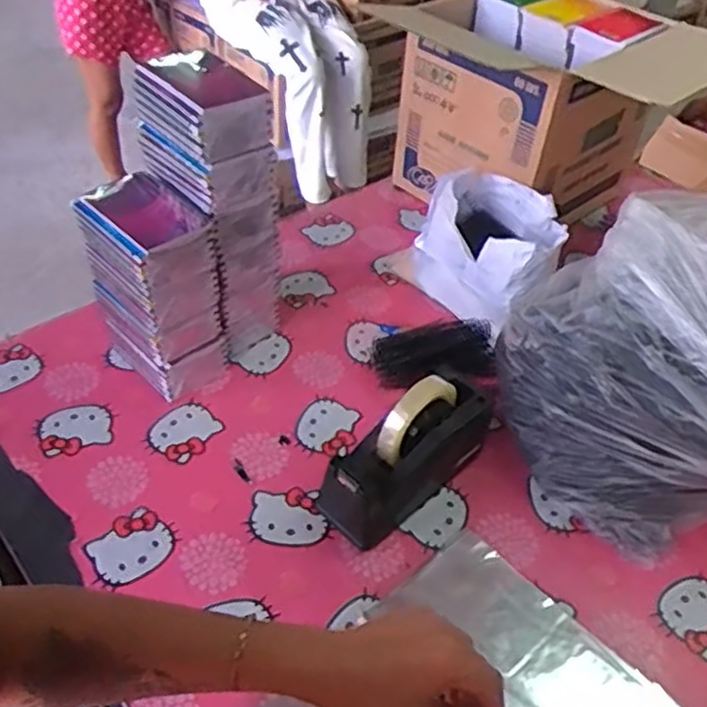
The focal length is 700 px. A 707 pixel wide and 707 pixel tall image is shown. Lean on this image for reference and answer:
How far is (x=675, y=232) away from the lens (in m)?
0.701

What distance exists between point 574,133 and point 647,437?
51.9 centimetres

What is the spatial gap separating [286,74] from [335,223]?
120.2cm

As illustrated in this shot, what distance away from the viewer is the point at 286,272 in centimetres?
109.5

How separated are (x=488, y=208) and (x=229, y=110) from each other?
514 millimetres

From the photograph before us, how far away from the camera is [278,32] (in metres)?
2.081

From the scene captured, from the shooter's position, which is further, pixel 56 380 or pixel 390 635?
pixel 56 380

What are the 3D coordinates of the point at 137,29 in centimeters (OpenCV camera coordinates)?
(-78.6, -117.9, 256.1)

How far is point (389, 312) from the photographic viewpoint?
1043mm

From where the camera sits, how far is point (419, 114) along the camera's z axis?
116.4 centimetres

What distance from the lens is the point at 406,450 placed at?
2.428 feet

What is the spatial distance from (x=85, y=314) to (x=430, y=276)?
529 millimetres

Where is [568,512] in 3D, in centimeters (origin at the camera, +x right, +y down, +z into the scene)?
(23.9, 17.7, 78.5)

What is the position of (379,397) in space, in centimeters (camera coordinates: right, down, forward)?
(3.3, 5.6, 90.3)

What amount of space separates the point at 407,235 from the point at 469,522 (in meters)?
0.541

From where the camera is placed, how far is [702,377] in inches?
25.81

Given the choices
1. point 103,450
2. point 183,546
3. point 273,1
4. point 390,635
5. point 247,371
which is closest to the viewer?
point 390,635

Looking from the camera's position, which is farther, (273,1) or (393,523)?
(273,1)

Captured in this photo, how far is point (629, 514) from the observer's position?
0.748 meters

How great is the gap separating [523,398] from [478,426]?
6.0 centimetres

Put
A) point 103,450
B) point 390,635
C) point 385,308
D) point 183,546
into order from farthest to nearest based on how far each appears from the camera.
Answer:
1. point 385,308
2. point 103,450
3. point 183,546
4. point 390,635

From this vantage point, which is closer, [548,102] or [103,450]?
[103,450]

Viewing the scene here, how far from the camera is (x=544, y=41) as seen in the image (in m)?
1.122
